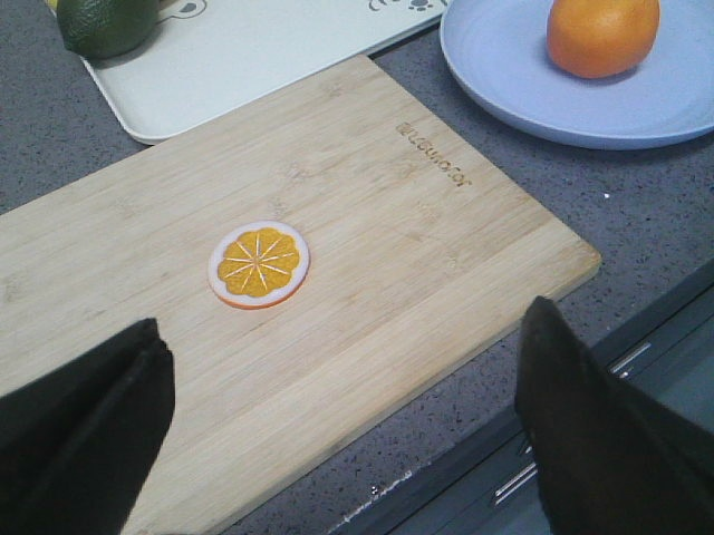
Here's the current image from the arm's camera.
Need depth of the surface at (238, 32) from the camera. about 0.472 m
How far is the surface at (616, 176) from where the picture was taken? about 0.348 m
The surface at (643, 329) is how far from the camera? about 0.313 m
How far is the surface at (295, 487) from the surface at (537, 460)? about 0.178 m
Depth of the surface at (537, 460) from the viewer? about 0.101 m
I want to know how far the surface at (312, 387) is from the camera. about 0.265 m
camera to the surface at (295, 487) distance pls about 0.252 m
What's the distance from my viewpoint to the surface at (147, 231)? about 0.329 m
